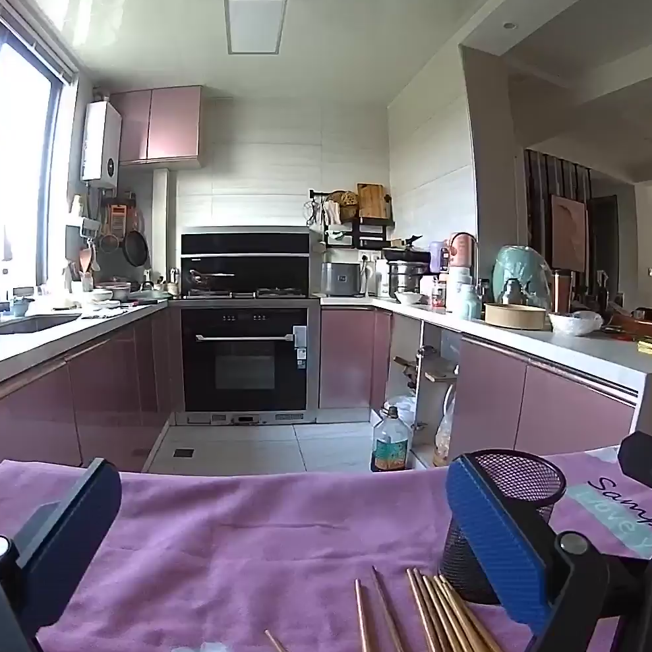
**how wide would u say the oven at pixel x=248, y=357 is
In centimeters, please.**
84.4

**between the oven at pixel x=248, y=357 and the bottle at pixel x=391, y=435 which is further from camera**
oven

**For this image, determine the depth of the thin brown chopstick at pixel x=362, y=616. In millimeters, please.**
234

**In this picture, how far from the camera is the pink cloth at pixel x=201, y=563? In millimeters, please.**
293

